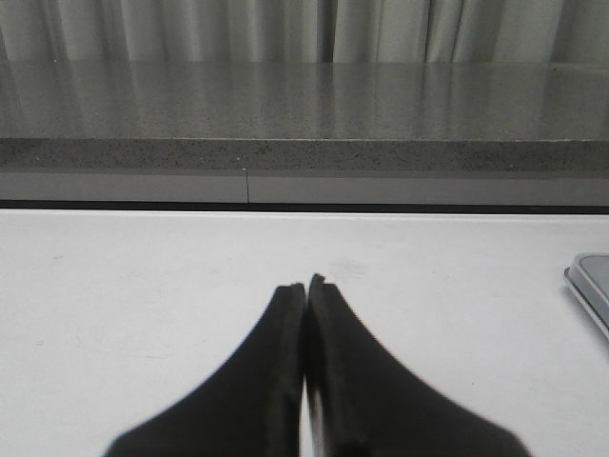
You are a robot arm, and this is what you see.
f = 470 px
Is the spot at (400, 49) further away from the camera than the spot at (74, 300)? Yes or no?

Yes

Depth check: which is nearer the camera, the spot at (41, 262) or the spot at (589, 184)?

spot at (41, 262)

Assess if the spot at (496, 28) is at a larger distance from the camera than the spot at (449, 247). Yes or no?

Yes

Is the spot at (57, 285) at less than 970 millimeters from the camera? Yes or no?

Yes

